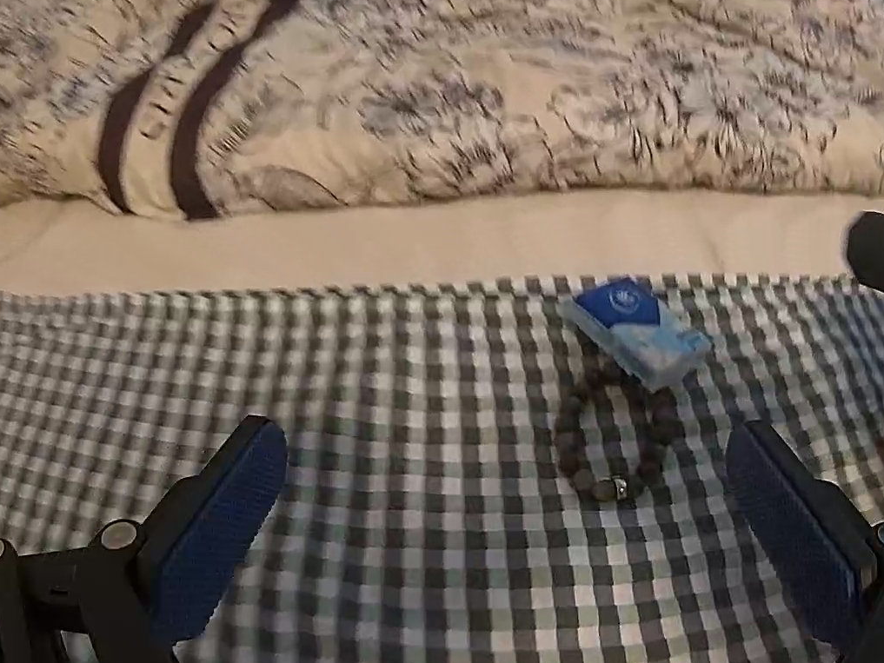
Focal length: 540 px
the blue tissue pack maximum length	7.6cm
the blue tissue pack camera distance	30.2cm
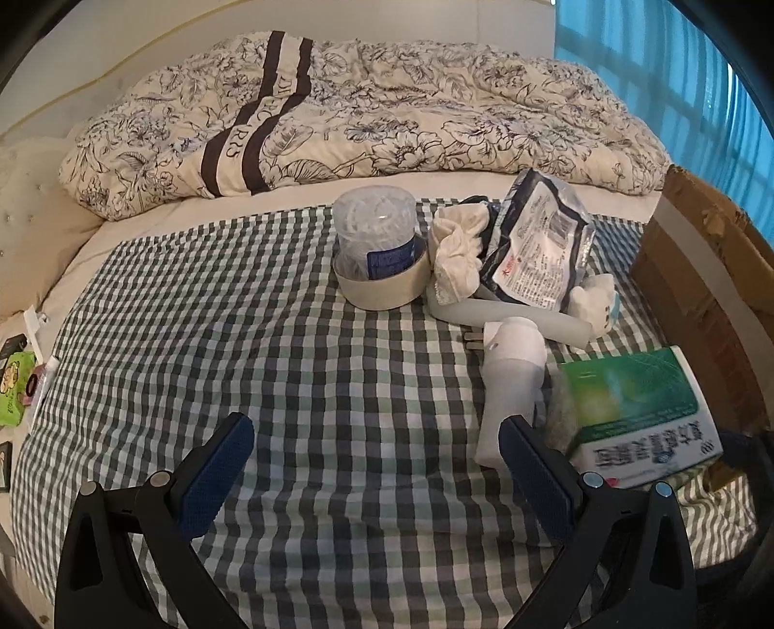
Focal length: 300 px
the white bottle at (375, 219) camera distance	20.4cm
